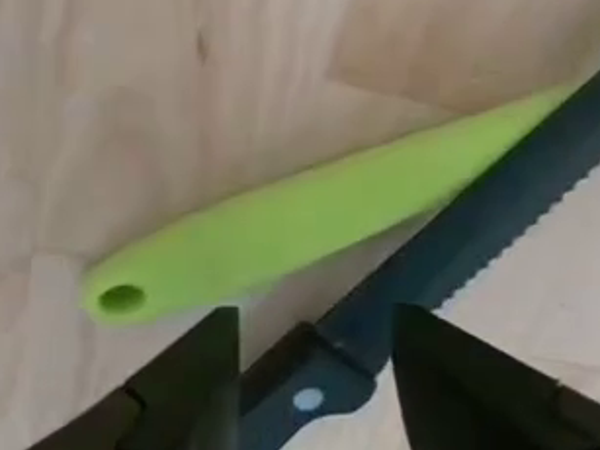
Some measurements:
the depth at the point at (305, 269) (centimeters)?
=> The range from the camera to the point at (305, 269) is 12.7 centimeters.
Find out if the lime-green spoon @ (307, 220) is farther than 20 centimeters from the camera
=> Nope.
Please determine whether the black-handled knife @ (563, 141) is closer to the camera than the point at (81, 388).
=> Yep.
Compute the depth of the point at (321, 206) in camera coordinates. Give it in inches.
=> The point at (321, 206) lies at roughly 4.4 inches from the camera.
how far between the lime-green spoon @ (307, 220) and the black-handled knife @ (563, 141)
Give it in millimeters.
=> From the lime-green spoon @ (307, 220) to the black-handled knife @ (563, 141) it is 45 millimeters.
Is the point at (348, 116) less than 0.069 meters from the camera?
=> Nope.
